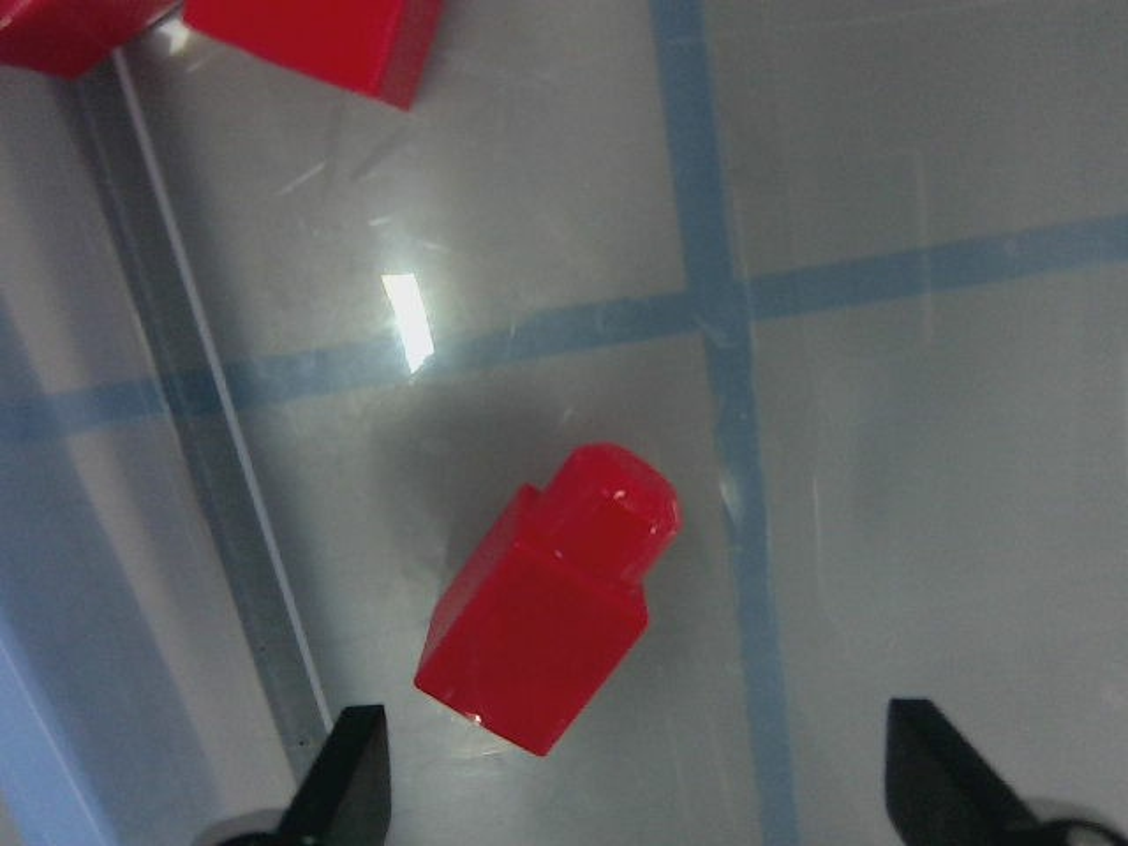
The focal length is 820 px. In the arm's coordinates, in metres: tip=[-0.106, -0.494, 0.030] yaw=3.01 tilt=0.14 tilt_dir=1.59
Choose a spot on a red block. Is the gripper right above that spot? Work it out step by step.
Red block: at (541, 612)
Going straight down, the gripper lands at: (618, 630)
Offset right in the image ≈ -0.017 m
Offset up in the image ≈ 0.022 m
Image right, in the arm's axes = (cos(yaw), sin(yaw)) = (cos(3.01), sin(3.01)) = (-0.991, 0.131)
Image up, in the arm's axes = (-sin(yaw), cos(yaw)) = (-0.131, -0.991)
Move = offset right * image right + offset up * image up = -0.017 * (-0.991, 0.131) + 0.022 * (-0.131, -0.991) = (0.014, -0.024) m
Goal = tip + move = (-0.106, -0.494) + (0.014, -0.024) = (-0.092, -0.518) m
Distance to move = sqrt(0.014^2 + (-0.024)^2) = 0.028 m
Lined up (within 0.02 m)? 0.028 >= 0.02, so no
